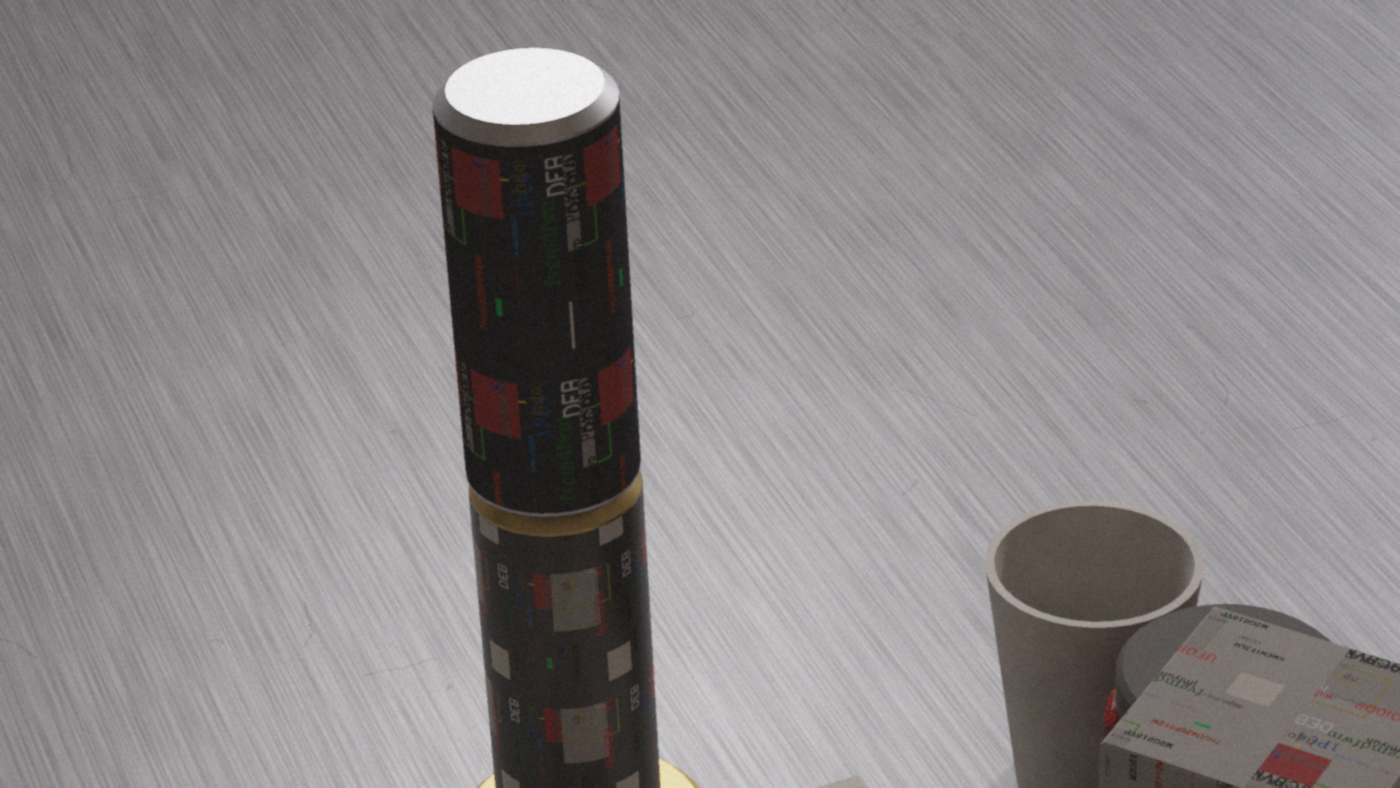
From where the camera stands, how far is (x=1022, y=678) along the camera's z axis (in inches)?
47.55

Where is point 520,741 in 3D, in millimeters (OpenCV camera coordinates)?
(-56, 108, 1149)

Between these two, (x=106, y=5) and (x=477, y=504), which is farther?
(x=106, y=5)

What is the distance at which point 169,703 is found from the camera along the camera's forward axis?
1.311 metres

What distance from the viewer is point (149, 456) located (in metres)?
1.445

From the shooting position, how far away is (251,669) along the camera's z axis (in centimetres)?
132.5

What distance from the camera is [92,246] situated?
62.34 inches

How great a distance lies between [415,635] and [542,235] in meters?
0.330

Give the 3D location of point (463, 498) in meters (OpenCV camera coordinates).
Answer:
(-0.090, 0.040, 1.411)

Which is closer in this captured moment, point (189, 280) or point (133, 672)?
point (133, 672)

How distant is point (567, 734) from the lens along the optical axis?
1142mm

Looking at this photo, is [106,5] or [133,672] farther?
[106,5]

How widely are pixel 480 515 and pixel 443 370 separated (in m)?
0.381

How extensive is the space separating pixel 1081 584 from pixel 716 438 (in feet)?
0.761

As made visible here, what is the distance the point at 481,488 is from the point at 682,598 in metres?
0.261

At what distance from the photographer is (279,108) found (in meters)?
1.681

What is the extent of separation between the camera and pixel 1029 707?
121.3cm
